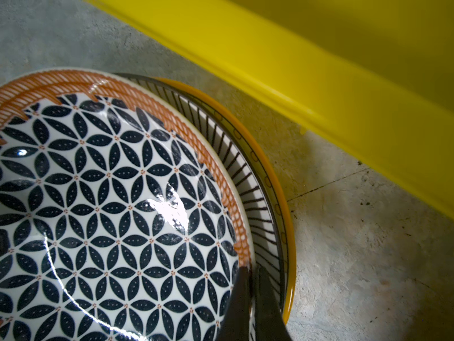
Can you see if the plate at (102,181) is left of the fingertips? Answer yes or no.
yes
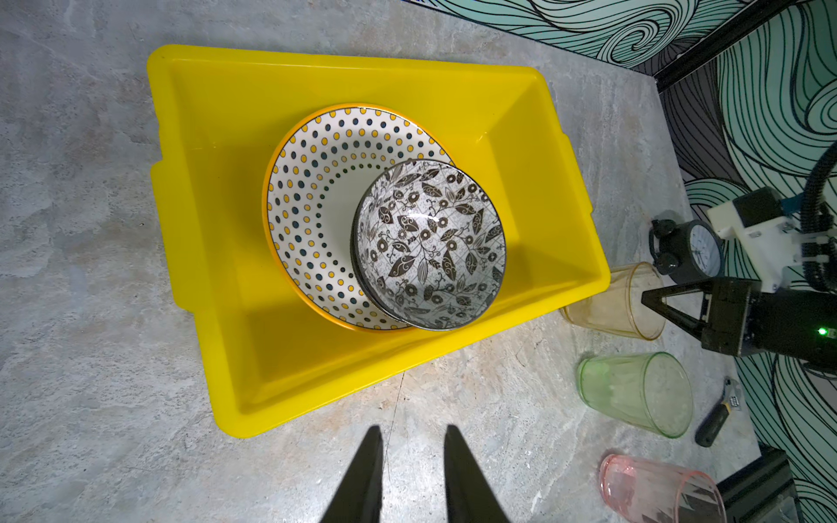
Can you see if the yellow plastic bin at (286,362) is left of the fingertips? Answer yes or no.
yes
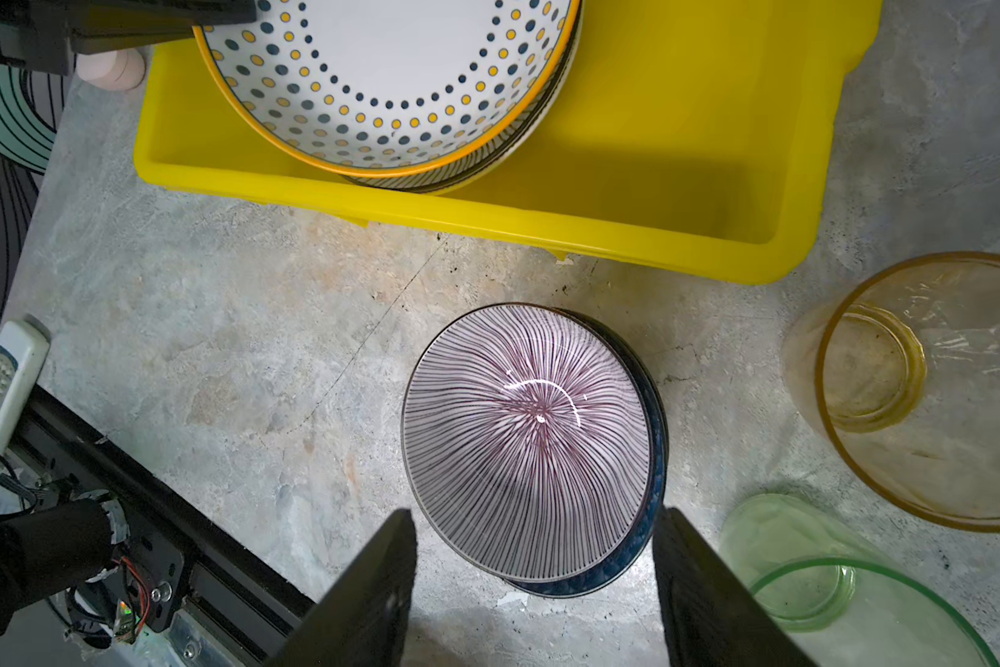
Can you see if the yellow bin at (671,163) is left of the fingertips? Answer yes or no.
no
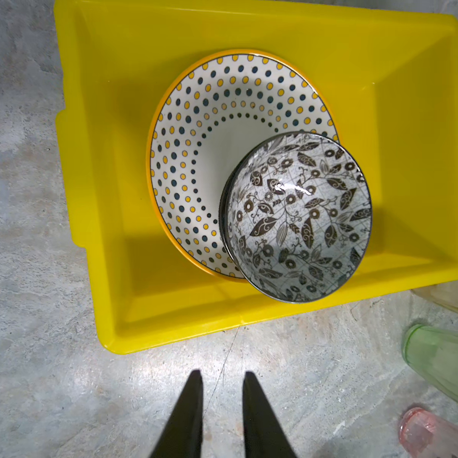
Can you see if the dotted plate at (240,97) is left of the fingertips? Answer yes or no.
no
